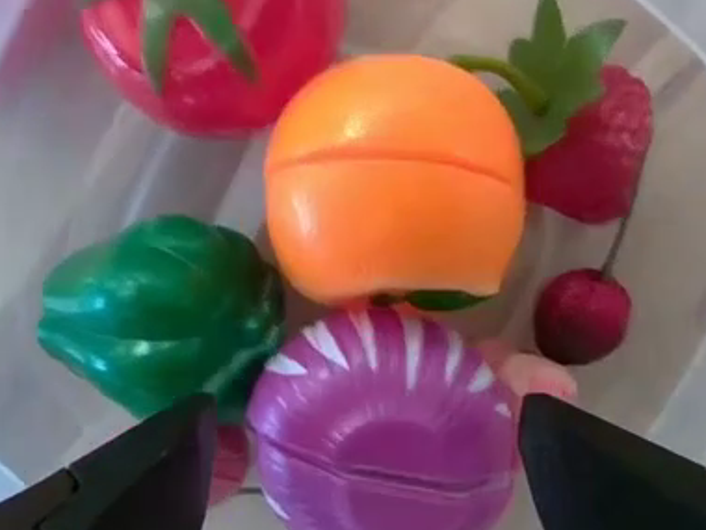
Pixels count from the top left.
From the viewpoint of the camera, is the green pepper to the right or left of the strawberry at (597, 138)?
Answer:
left
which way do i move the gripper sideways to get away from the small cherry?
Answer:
left
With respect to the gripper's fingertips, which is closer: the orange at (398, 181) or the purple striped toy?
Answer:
the purple striped toy
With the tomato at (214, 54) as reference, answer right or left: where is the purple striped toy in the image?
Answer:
right
